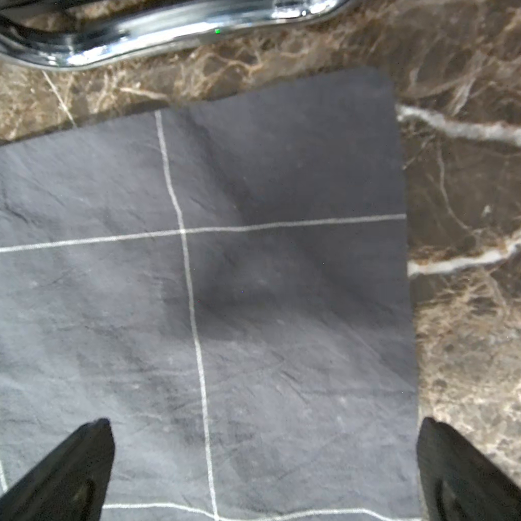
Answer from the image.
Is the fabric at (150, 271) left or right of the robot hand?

From what I can see, left.

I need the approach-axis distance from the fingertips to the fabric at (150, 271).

The fabric at (150, 271) is 4.7 cm ahead.

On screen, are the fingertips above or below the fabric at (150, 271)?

The fingertips appear below the fabric at (150, 271) in the image.

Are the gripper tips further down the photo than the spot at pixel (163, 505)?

No.

